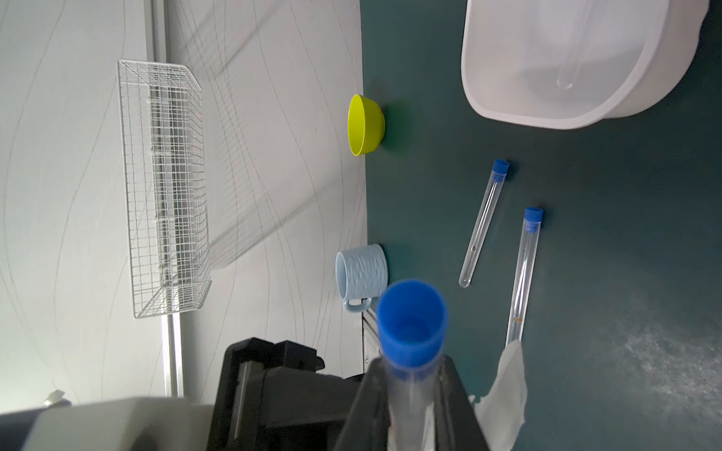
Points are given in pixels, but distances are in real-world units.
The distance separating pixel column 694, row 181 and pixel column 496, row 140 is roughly 17.8 cm.
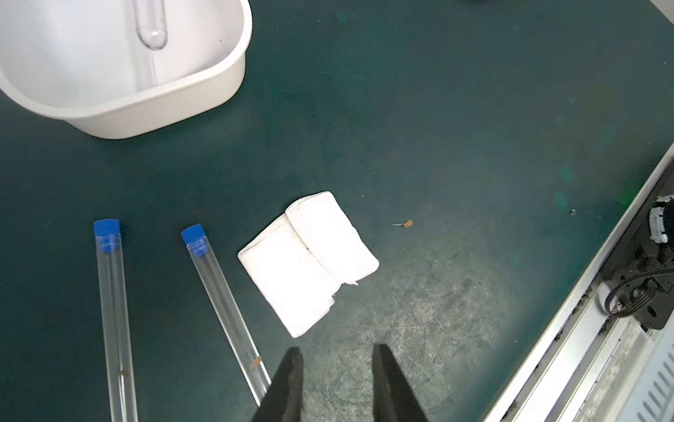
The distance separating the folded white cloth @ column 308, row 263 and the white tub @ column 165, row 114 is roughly 15.3 cm.
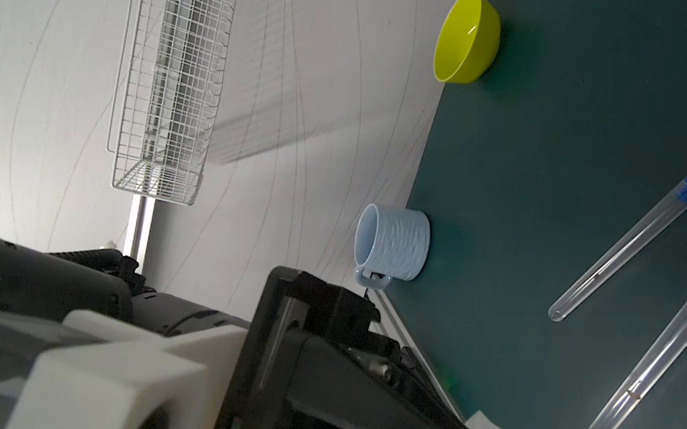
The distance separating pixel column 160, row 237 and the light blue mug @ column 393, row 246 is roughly 35.9 cm.
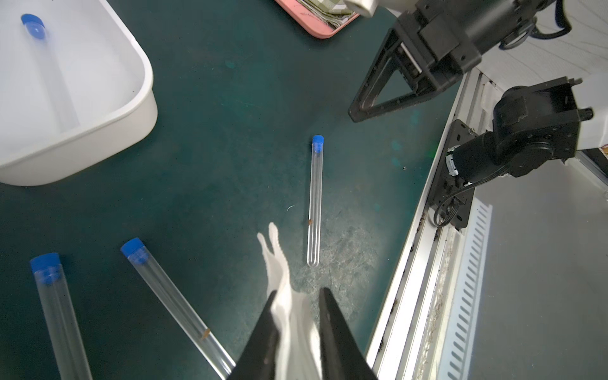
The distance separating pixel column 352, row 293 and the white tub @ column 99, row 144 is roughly 29.3 cm.
